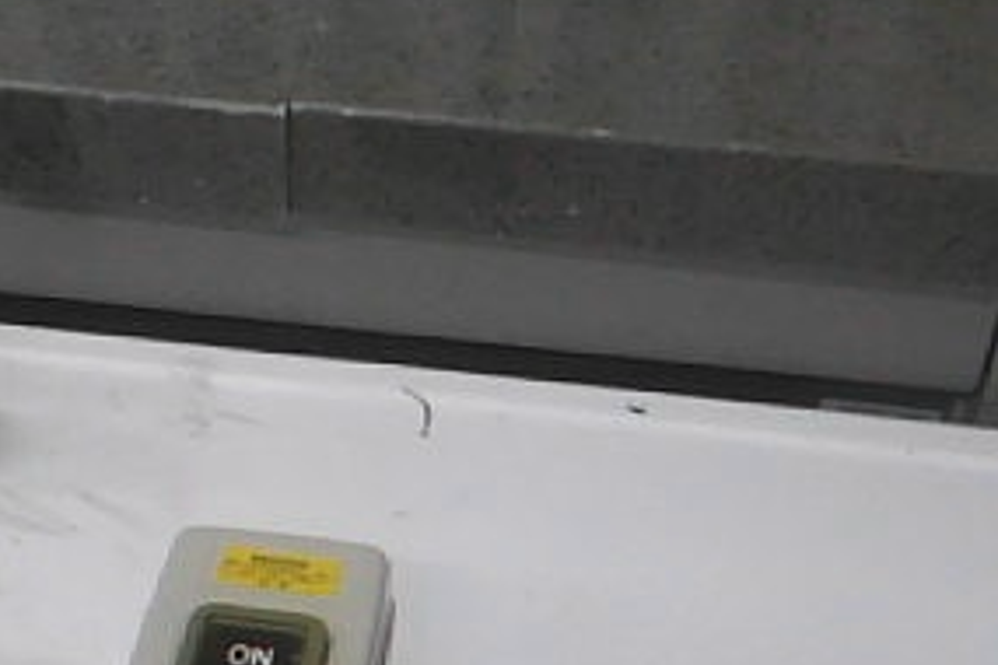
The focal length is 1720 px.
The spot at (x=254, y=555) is 2.0 in above the tabletop.
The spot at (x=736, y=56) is 3.7 in above the tabletop.
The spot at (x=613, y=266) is 1.6 in above the tabletop.
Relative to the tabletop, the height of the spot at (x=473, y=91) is 3.7 in.
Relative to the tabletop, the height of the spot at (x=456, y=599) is 0.0 in.
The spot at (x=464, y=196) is 2.7 in above the tabletop.
